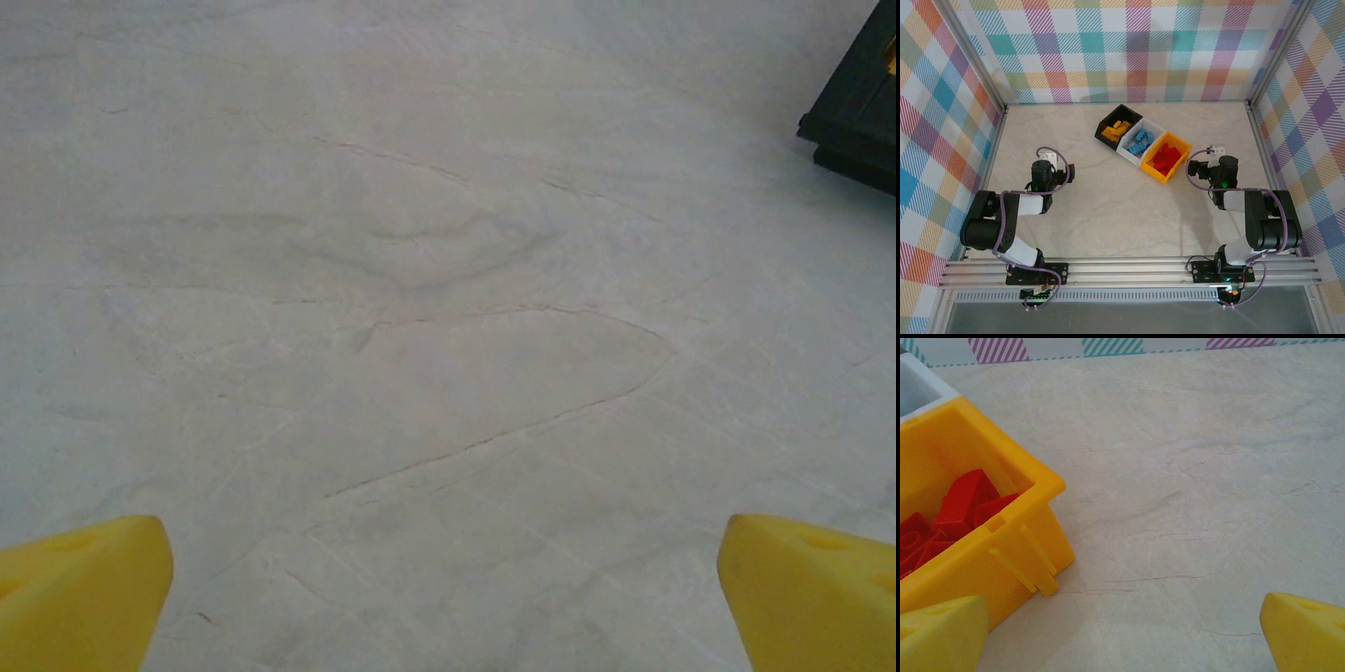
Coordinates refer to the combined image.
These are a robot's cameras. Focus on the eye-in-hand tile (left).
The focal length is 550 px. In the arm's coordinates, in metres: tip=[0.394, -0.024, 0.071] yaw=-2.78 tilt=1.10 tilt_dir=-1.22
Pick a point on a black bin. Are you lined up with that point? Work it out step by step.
Black bin: pixel (856, 128)
Going straight down, the gripper lands at: (439, 610)
Error right in the picture ≈ 0.149 m
Error up in the picture ≈ 0.147 m
Picture right, in the arm's axes = (cos(yaw), sin(yaw)) = (cos(-2.78), sin(-2.78)) = (-0.935, -0.354)
Picture up, in the arm's axes = (-sin(yaw), cos(yaw)) = (0.354, -0.935)
Move = error right × picture right + error up × picture up = 0.149 × (-0.935, -0.354) + 0.147 × (0.354, -0.935) = (-0.087, -0.190) m
New position = tip + move = (0.394, -0.024) + (-0.087, -0.190) = (0.307, -0.214) m
Distance to move = √((-0.087)² + (-0.190)²) = 0.209 m
Lined up (within 0.02 m)? 0.209 ≥ 0.02, so no
